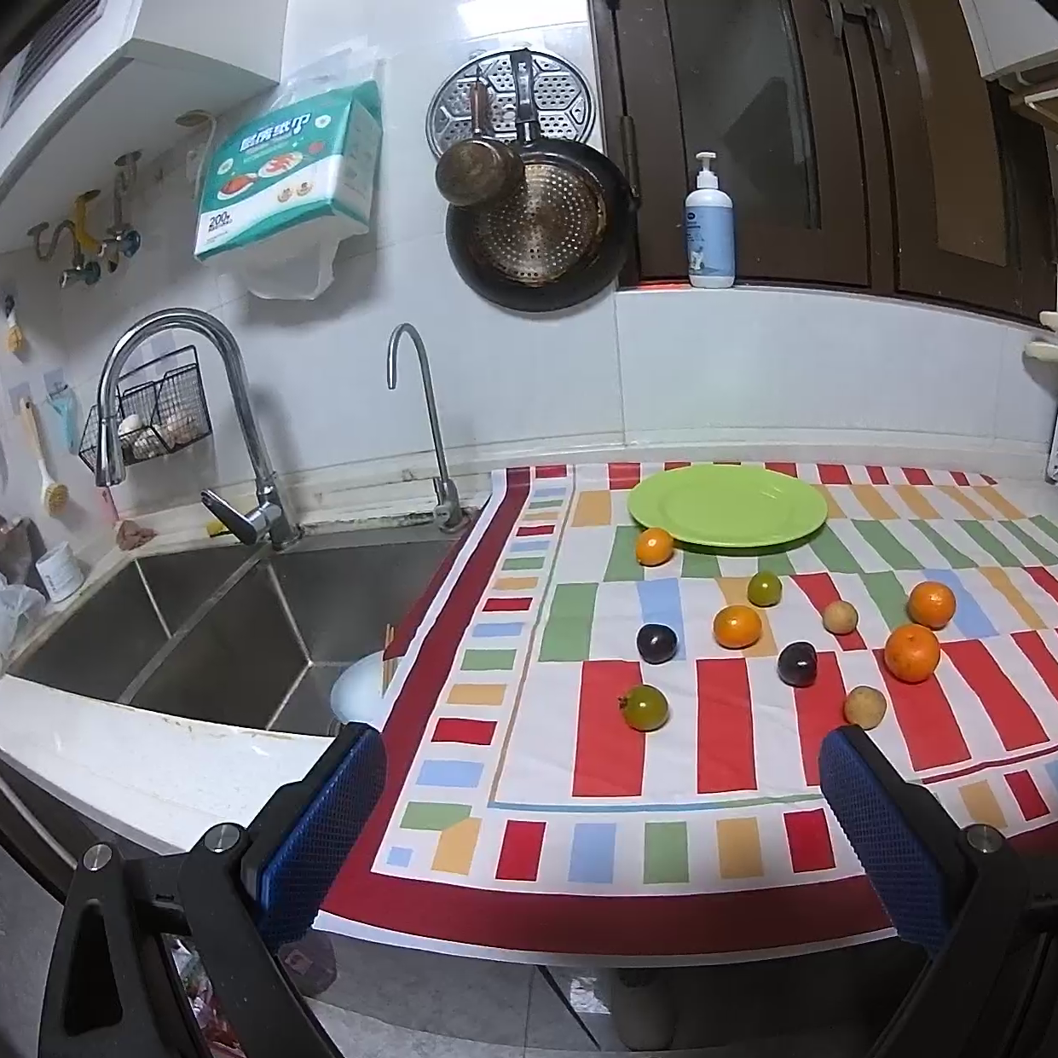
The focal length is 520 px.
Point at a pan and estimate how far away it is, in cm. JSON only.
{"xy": [545, 248], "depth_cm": 50.9}
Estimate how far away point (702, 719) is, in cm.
31.6
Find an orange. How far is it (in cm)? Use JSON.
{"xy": [909, 652], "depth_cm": 30.9}
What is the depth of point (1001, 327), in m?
0.539
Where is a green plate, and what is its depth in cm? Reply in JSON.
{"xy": [705, 505], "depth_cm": 58.1}
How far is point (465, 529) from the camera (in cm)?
62.6
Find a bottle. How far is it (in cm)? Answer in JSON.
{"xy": [710, 236], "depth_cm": 53.3}
